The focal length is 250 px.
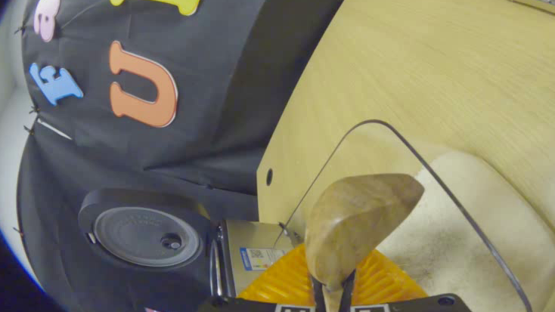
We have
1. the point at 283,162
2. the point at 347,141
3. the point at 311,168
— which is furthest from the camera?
the point at 283,162

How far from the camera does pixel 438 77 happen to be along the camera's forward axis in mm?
226

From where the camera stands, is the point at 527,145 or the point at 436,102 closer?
the point at 527,145

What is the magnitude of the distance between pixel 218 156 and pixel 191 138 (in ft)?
0.505

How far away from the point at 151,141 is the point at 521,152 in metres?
1.067

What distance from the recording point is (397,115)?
0.940ft

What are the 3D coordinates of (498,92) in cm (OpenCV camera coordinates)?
(19.8, -6.8, 15.3)

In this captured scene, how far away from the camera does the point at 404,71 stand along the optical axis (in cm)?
28.2

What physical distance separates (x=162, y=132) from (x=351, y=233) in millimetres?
930

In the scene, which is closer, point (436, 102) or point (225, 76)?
point (436, 102)

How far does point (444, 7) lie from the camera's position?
21.4 centimetres

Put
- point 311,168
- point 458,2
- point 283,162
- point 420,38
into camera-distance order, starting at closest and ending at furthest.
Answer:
point 458,2 → point 420,38 → point 311,168 → point 283,162

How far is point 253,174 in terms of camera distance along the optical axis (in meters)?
1.105

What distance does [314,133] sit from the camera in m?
0.506

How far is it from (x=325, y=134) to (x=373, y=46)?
8.01 inches

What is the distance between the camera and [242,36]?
0.580m

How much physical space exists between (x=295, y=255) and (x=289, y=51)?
63.2 centimetres

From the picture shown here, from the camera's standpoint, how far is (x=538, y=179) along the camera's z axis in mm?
107

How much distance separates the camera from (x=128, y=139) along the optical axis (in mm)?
905

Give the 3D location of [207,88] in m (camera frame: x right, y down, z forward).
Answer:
(-0.223, -0.232, 0.726)

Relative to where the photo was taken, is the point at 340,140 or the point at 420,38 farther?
the point at 340,140

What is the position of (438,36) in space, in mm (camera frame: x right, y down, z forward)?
(192, -172, 227)

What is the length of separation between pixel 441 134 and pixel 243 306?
24.9 centimetres
